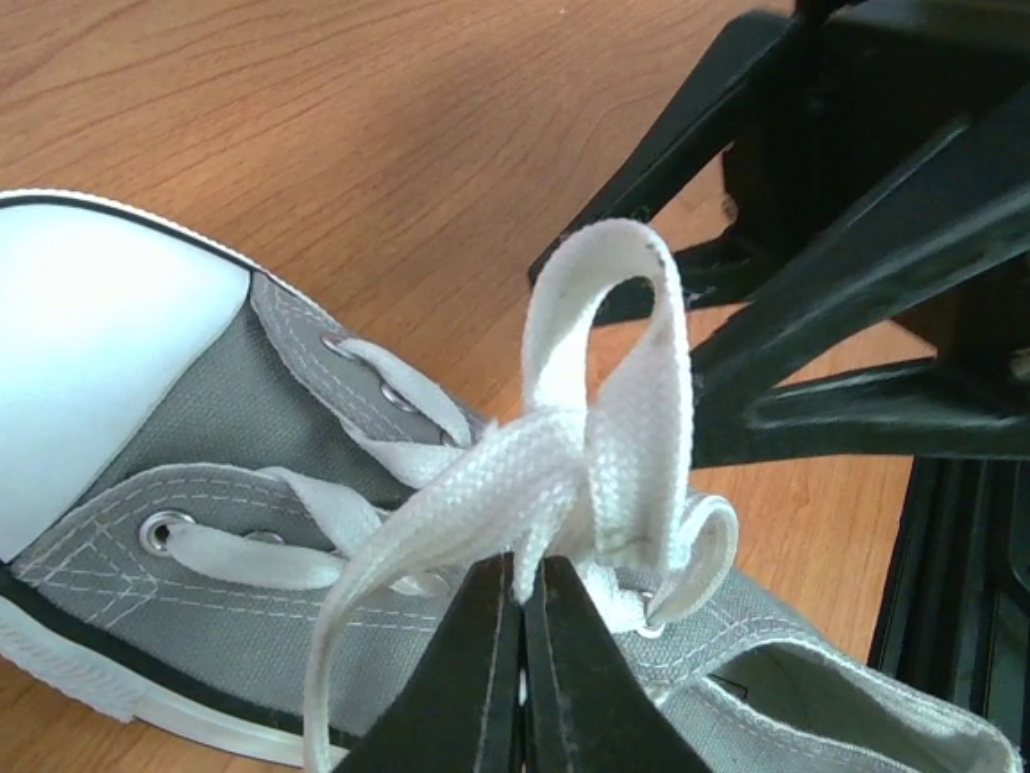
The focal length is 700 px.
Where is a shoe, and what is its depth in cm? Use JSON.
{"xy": [165, 414], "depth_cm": 12.7}
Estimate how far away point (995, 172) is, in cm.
9.6
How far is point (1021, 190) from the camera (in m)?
0.09
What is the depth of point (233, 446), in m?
0.13
